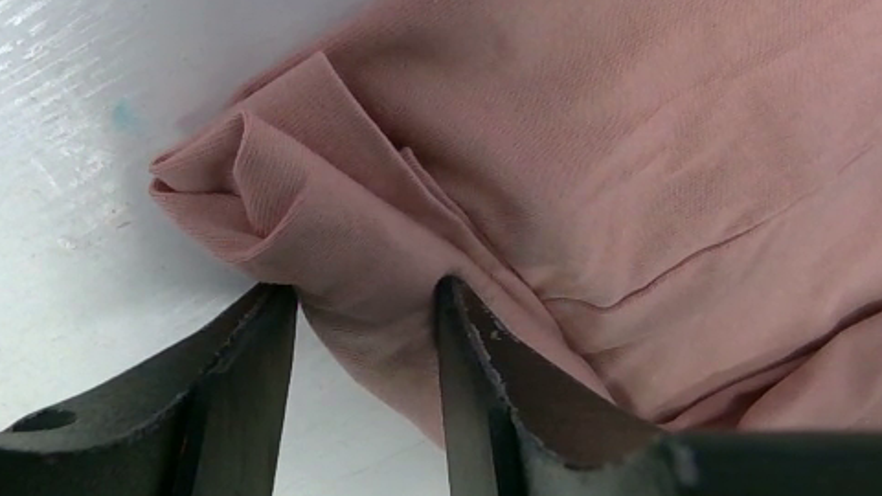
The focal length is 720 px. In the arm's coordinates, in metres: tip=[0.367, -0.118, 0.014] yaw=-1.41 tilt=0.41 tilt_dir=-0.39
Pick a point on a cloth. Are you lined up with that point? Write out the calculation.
Cloth: at (671, 109)
Spot straight below the gripper: (363, 290)
Error right in the image ≈ 0.064 m
Error up in the image ≈ 0.034 m
Image right, in the arm's axes = (cos(yaw), sin(yaw)) = (cos(-1.41), sin(-1.41)) = (0.160, -0.987)
Image up, in the arm's axes = (-sin(yaw), cos(yaw)) = (0.987, 0.160)
Move = error right × image right + error up × image up = 0.064 × (0.160, -0.987) + 0.034 × (0.987, 0.160) = (0.044, -0.058) m
Target = tip + move = (0.367, -0.118) + (0.044, -0.058) = (0.411, -0.176) m
Length of the move = √(0.044² + (-0.058)²) = 0.073 m
Lined up (within 0.02 m)? 0.073 ≥ 0.02, so no
